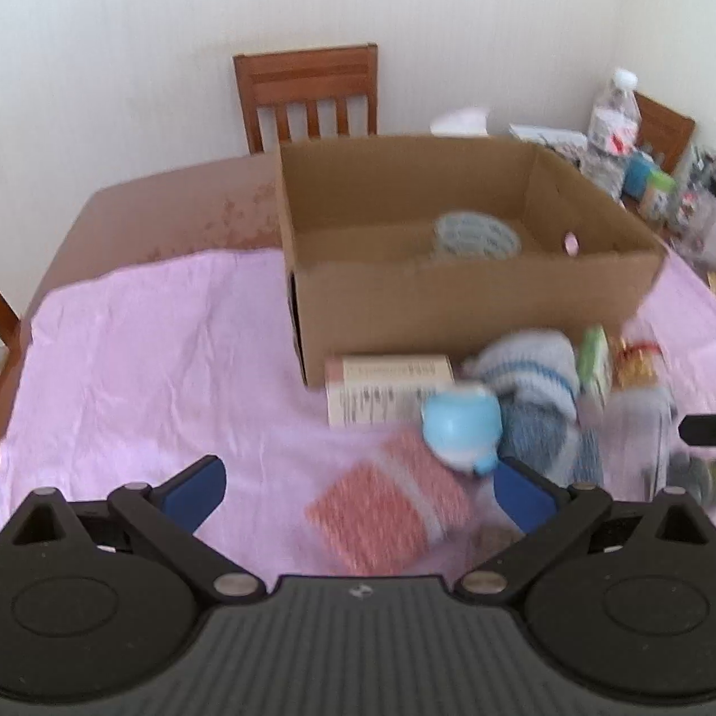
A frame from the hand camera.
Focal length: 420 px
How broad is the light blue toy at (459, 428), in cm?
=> Maybe 4.6 cm.
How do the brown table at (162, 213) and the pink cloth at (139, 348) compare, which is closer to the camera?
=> The pink cloth, I think.
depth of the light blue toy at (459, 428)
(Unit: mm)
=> It's roughly 219 mm from the lens.
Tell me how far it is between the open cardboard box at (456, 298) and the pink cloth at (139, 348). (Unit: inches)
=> My estimate is 10.1 in.
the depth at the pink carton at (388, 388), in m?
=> The depth is 0.260 m.
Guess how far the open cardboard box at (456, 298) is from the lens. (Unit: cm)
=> Around 25.2 cm.
